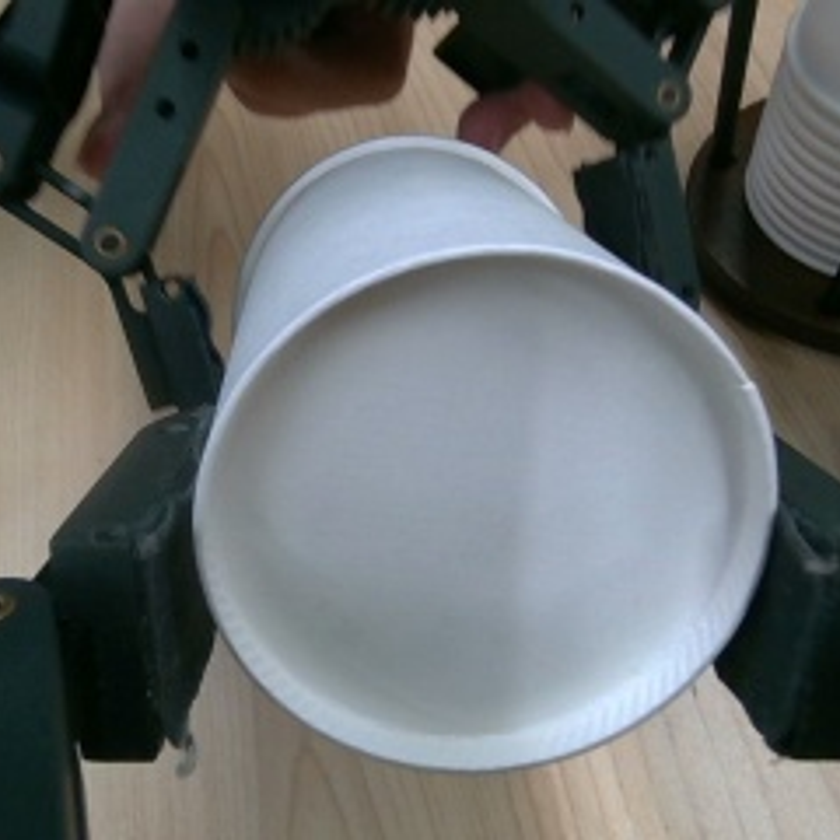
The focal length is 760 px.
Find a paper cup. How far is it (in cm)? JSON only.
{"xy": [484, 495], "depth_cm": 7.0}
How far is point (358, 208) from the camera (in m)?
0.085
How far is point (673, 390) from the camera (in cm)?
6.8
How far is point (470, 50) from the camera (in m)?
0.152
